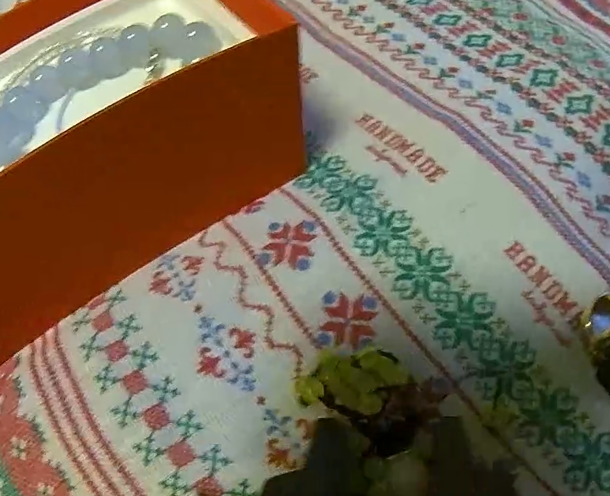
Along the camera's viewing axis, point (369, 312) is 132 millimeters out.
Of point (359, 273) and point (381, 430), the camera is farther from point (359, 273).
Of point (134, 406) and point (538, 196), the more remote from the camera is point (538, 196).
In camera coordinates, point (465, 409) has a depth of 114 millimeters.
